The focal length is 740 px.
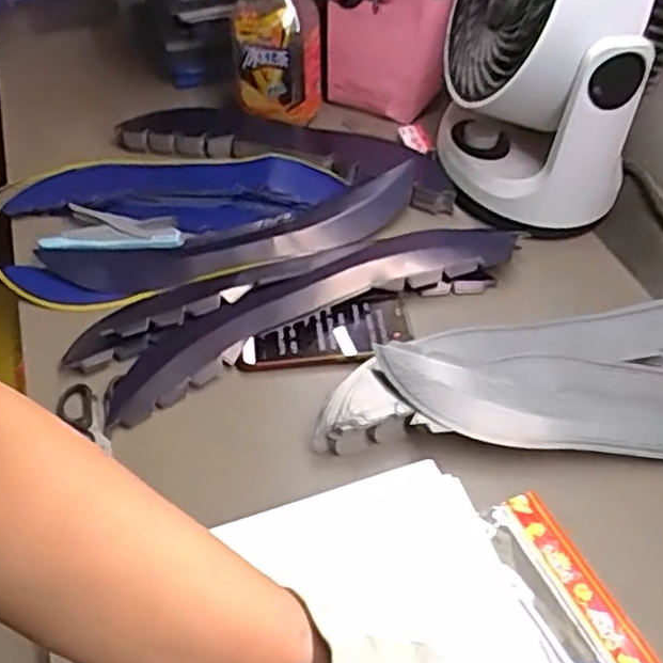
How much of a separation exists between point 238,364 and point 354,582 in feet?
0.779

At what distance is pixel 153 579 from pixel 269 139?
0.709 meters

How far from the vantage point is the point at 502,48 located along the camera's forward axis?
0.769 meters

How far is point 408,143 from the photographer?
37.04 inches

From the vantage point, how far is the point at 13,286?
760mm

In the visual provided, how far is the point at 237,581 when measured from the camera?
1.126ft

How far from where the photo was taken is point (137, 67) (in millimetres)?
1128

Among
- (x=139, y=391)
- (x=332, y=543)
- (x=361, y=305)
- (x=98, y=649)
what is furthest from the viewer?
(x=361, y=305)

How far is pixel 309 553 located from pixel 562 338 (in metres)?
0.295

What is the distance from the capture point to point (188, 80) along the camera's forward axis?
111.1 cm

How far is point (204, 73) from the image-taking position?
3.532ft

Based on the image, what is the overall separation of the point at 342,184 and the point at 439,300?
20.1 cm

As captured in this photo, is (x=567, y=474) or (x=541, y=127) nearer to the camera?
(x=567, y=474)

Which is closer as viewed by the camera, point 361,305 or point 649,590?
point 649,590

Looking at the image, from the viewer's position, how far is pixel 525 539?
0.569 m

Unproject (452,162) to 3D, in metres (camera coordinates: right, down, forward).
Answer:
(0.132, -0.185, 0.865)

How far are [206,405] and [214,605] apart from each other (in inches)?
13.26

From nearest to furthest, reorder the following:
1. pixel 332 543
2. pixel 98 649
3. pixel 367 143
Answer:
pixel 98 649
pixel 332 543
pixel 367 143

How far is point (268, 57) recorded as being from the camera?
91.6 cm

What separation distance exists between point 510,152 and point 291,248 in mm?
266

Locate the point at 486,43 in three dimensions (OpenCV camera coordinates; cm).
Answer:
(15.2, -28.4, 78.6)

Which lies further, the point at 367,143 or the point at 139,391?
the point at 367,143

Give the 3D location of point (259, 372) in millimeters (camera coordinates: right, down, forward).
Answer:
(-68, 40, 689)
